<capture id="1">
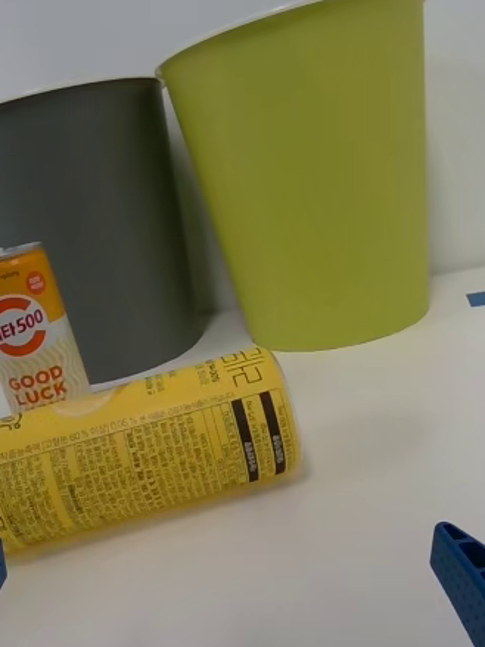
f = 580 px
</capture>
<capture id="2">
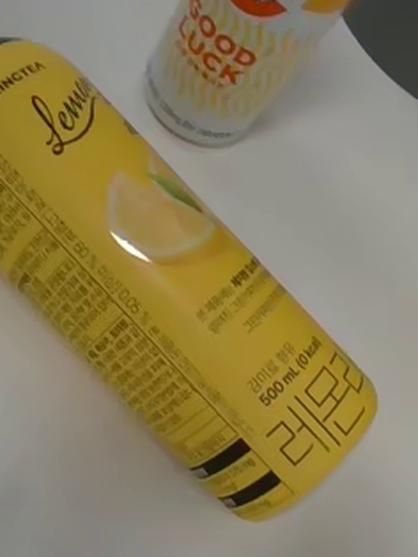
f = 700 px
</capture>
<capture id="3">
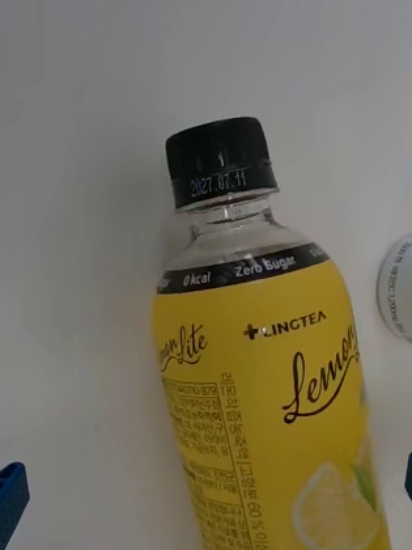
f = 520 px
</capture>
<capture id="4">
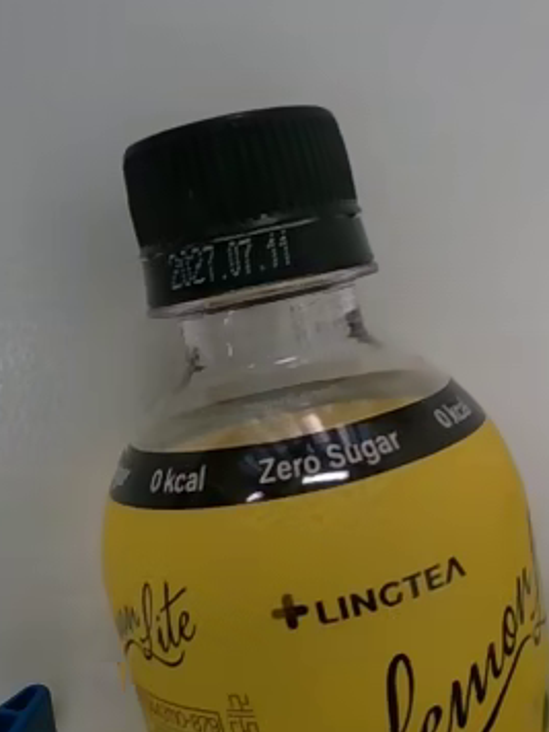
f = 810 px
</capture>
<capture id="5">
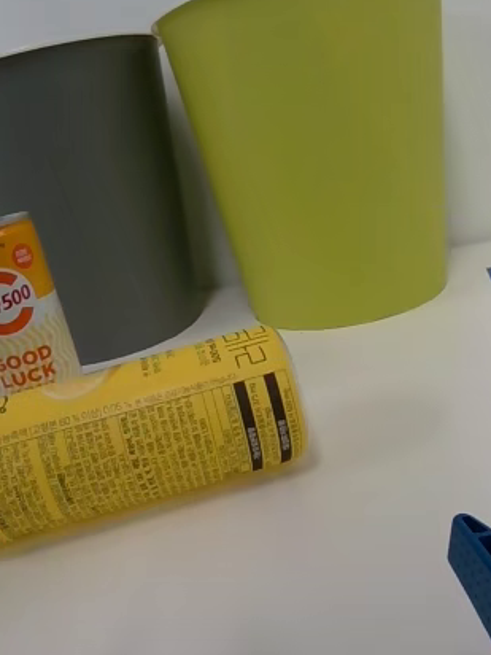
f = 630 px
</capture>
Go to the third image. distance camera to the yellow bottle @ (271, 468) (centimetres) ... 13.6
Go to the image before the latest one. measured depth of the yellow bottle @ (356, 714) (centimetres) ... 9.1
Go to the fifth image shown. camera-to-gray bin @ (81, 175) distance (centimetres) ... 44.8
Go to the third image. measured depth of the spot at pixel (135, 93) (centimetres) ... 18.4
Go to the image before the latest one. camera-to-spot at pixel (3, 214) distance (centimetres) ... 13.8
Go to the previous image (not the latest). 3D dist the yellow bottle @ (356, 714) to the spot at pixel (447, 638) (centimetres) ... 1.4
